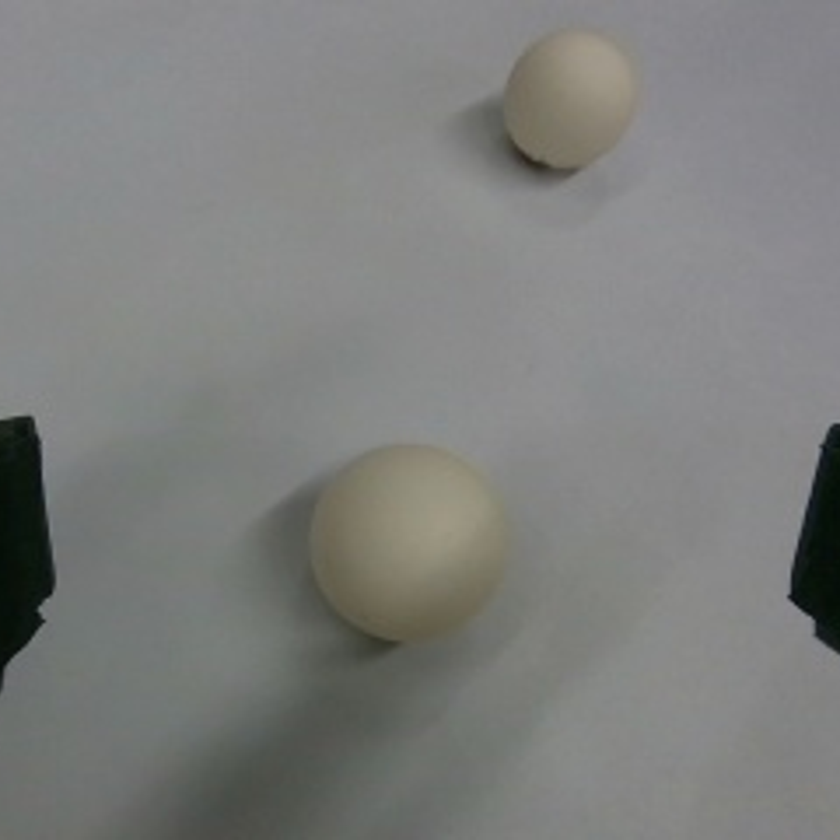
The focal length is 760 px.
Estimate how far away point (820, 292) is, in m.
0.240
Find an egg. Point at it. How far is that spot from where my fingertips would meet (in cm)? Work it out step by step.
Where the fingertips would meet: at (414, 471), depth ≈ 11.4 cm
Egg: at (407, 533), depth ≈ 14.1 cm
Ahead = object depth - fingertip depth = 14.1 - 11.4 = 2.7 cm
Right of the fingertips ≈ 0.1 cm
Down from the fingertips ≈ 1.3 cm
Total distance = √(ahead² + right² + down²) = √(2.7² + 0.1² + 1.3²) = 3.0 cm
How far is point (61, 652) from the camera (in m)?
0.156
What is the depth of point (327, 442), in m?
0.189
